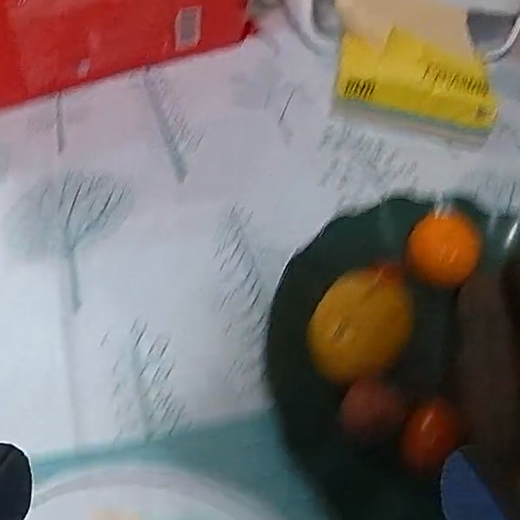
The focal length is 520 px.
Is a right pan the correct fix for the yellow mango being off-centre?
Yes
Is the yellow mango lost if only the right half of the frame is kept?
No
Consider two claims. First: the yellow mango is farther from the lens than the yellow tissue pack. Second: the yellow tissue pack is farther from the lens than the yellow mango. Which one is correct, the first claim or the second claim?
The second claim
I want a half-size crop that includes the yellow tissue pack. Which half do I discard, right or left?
Left
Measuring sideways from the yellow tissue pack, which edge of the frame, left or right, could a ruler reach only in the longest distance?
Left
